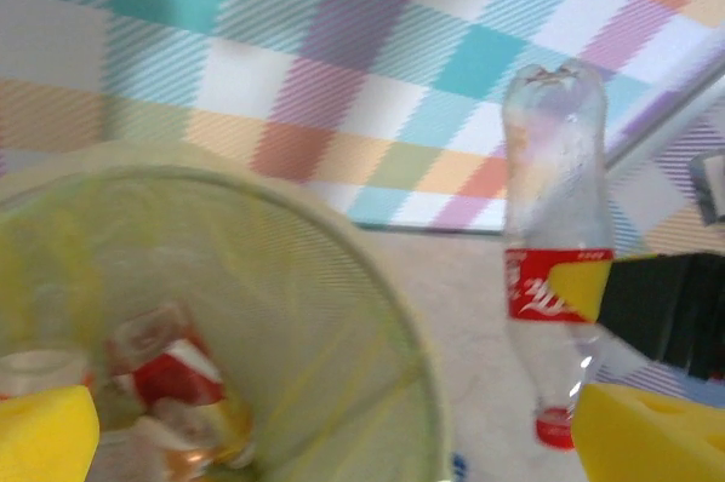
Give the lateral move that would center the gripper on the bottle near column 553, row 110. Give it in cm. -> right: 13.8 cm
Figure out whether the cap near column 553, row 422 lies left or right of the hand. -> right
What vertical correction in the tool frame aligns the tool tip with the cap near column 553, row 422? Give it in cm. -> down: 16.8 cm
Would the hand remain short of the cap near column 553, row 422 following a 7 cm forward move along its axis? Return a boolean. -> true
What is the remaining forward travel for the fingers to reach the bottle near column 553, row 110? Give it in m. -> approx. 0.227 m
